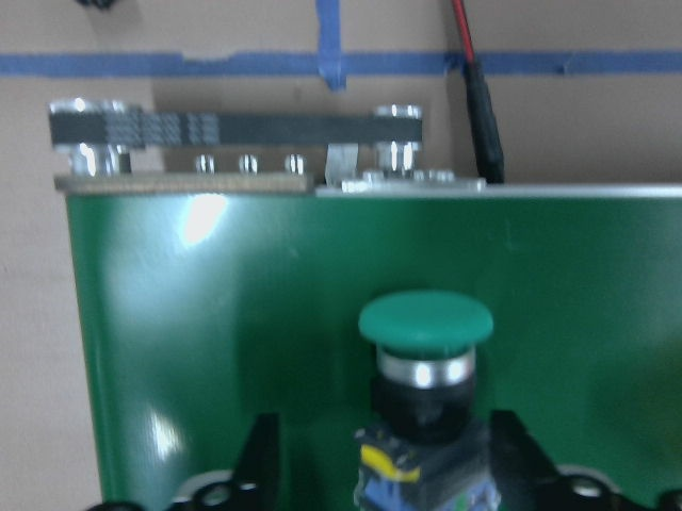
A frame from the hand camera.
For the fingers to line up with the green button, the hand should shift 0.8 centimetres right.
In the camera picture, the jaws need to travel toward the green button by going up.
